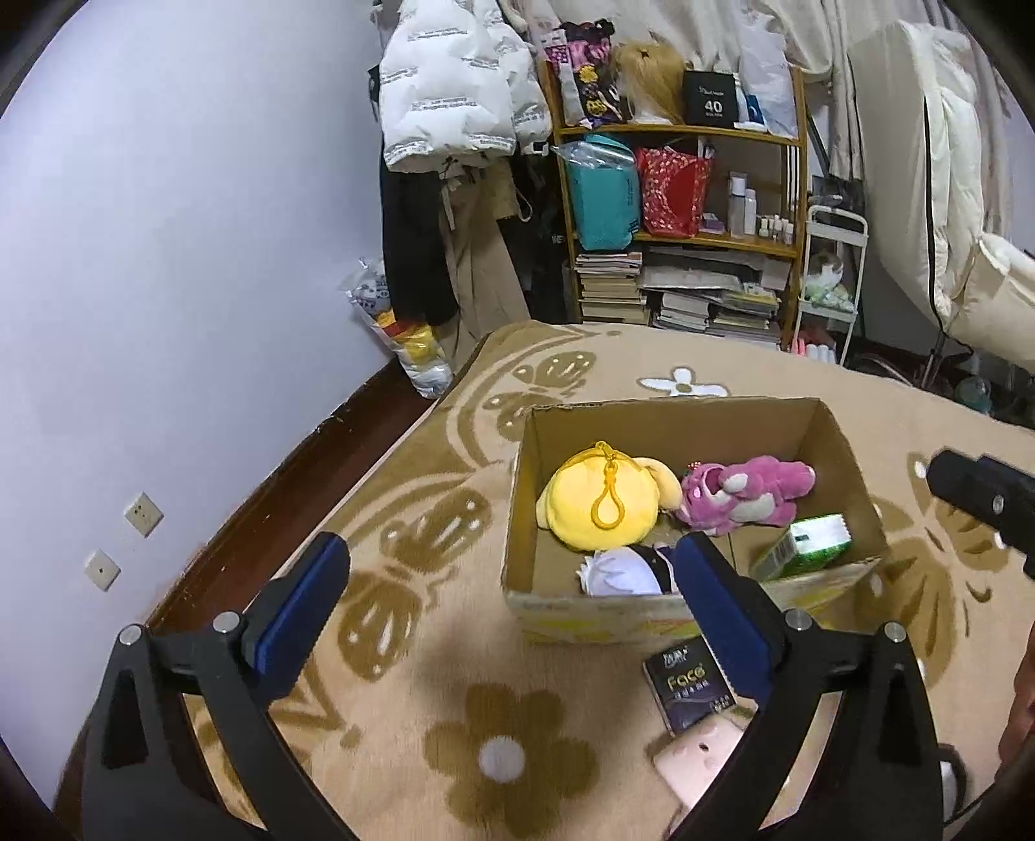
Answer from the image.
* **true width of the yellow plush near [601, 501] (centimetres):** 8.9
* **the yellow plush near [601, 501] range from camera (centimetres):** 27.3
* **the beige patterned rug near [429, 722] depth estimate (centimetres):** 22.0
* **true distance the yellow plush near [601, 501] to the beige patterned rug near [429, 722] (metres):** 0.207
